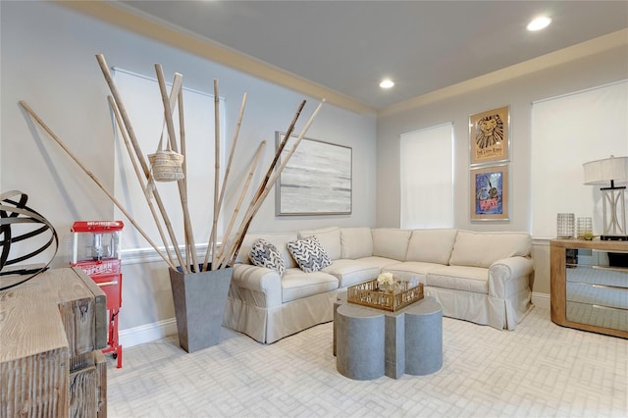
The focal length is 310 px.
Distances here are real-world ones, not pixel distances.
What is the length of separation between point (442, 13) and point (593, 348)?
9.54ft

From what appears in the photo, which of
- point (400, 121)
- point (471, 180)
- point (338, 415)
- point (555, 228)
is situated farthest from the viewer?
point (400, 121)

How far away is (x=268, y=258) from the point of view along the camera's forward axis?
9.68 feet

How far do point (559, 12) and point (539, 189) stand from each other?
70.0 inches

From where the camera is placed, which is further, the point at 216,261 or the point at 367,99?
the point at 367,99

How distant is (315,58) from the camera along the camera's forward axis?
326 centimetres

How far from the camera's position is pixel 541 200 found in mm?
3479

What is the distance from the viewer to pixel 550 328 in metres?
2.88

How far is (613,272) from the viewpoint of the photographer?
2.68 meters

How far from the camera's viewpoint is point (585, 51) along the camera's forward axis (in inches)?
127

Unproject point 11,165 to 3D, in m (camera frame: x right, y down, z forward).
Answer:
(-2.09, -0.30, 2.15)

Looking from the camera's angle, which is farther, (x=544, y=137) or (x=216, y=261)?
(x=544, y=137)

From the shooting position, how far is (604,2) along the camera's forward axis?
240 centimetres

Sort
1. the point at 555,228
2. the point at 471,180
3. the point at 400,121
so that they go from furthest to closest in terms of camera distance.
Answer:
1. the point at 400,121
2. the point at 471,180
3. the point at 555,228

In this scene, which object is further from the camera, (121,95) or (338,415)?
(121,95)

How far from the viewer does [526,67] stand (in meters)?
3.61

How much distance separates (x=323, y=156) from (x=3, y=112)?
3077 mm

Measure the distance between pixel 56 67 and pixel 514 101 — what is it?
178 inches

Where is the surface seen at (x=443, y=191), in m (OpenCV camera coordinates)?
(1.78, -0.24, 4.30)

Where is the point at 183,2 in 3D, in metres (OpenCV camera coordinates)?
(-1.00, -1.59, 2.40)

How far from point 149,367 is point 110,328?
1.31ft

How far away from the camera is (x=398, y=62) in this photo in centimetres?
332

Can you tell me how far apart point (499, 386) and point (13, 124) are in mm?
3665
